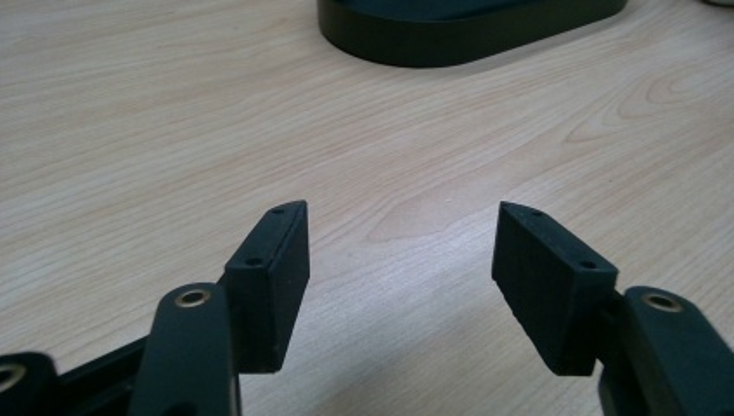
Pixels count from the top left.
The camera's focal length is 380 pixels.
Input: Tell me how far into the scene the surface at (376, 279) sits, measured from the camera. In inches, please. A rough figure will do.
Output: About 6 inches from the camera.
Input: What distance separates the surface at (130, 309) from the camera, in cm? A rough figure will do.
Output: I'd say 14 centimeters.
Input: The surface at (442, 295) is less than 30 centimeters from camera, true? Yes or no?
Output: Yes.
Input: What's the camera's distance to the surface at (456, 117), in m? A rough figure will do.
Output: Maybe 0.22 meters.
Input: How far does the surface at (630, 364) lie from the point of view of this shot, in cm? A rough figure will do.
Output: Around 6 centimeters.
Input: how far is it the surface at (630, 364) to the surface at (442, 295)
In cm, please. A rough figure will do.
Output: The distance is about 8 centimeters.
